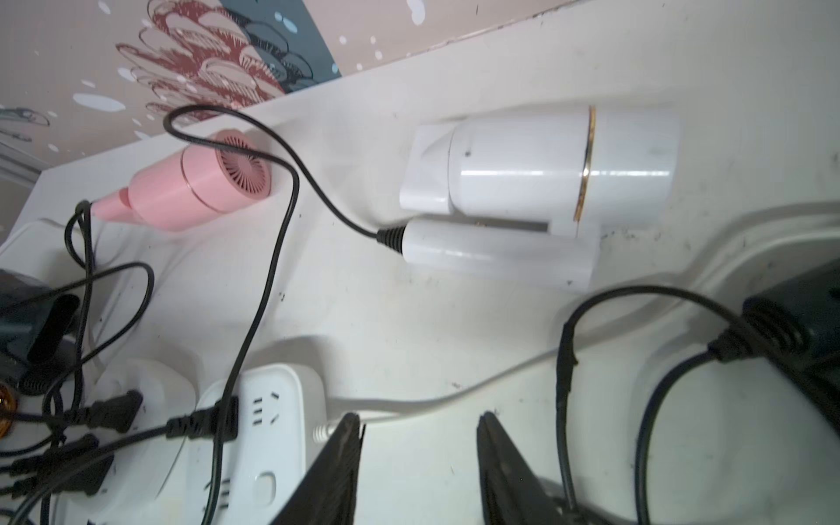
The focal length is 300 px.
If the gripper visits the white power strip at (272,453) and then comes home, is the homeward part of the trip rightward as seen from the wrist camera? yes
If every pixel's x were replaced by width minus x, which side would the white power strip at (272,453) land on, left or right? right
